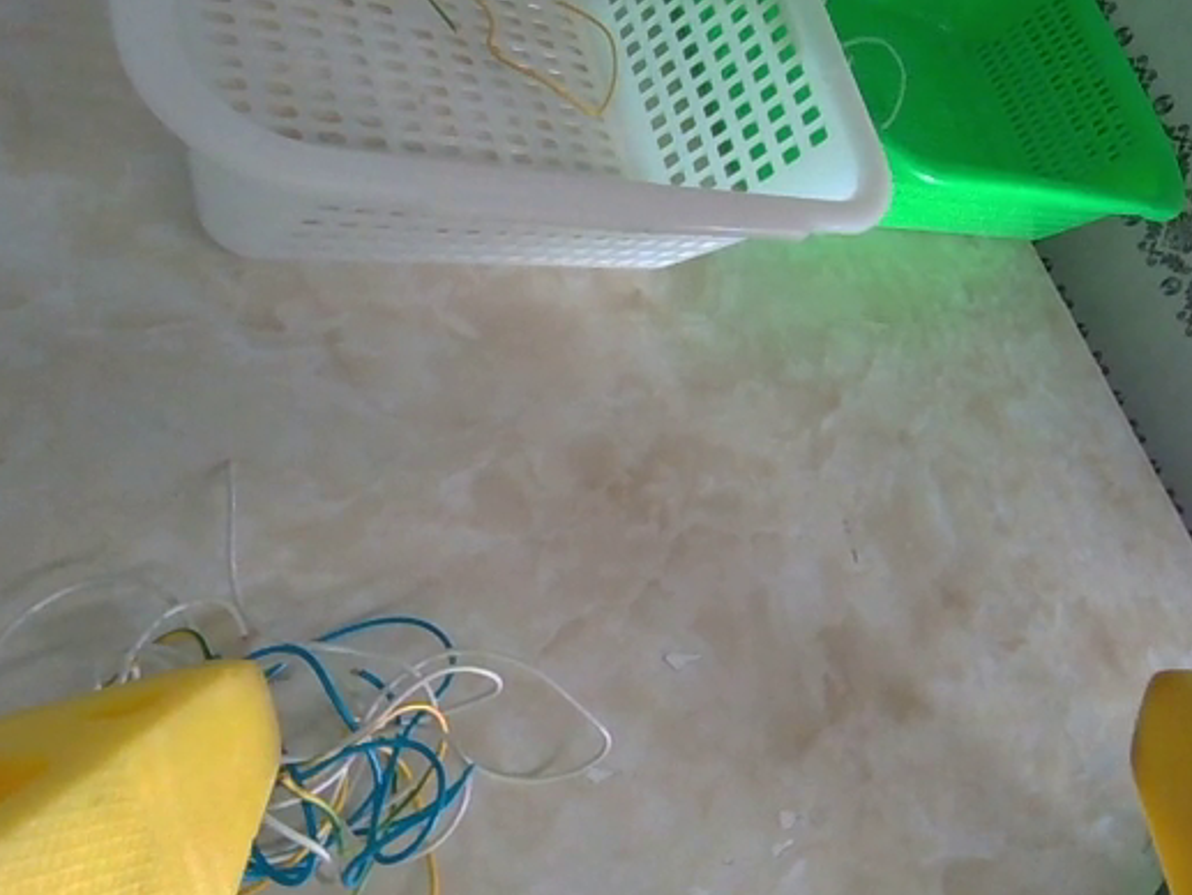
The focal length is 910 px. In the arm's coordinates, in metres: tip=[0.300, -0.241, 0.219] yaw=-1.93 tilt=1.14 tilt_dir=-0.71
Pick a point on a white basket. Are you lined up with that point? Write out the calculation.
White basket: pixel (508, 211)
Going straight down, the gripper lands at: (222, 853)
Offset right in the image ≈ 0.007 m
Offset up in the image ≈ 0.146 m
Image right, in the arm's axes = (cos(yaw), sin(yaw)) = (cos(-1.93), sin(-1.93)) = (-0.352, -0.936)
Image up, in the arm's axes = (-sin(yaw), cos(yaw)) = (0.936, -0.352)
Move = offset right * image right + offset up * image up = 0.007 * (-0.352, -0.936) + 0.146 * (0.936, -0.352) = (0.134, -0.058) m
New position = tip + move = (0.300, -0.241) + (0.134, -0.058) = (0.434, -0.299) m
Distance to move = sqrt(0.134^2 + (-0.058)^2) = 0.146 m
Lined up (within 0.02 m)? 0.146 >= 0.02, so no
